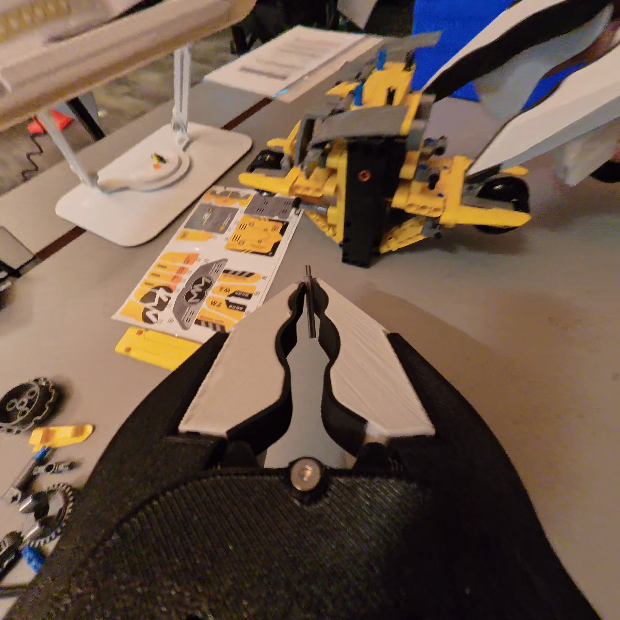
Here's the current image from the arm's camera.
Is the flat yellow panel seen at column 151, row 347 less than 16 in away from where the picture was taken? Yes.
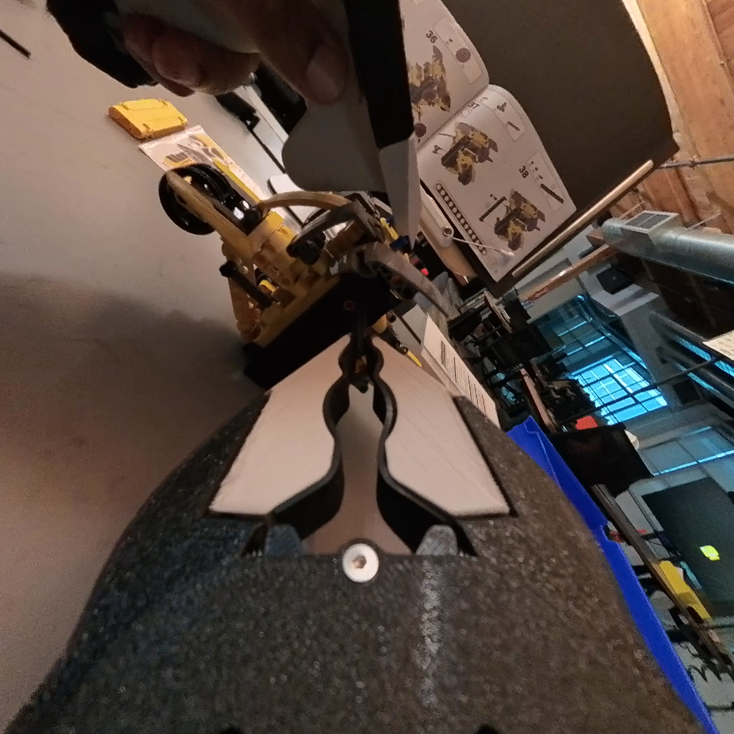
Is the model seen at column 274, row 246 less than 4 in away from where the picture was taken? No.
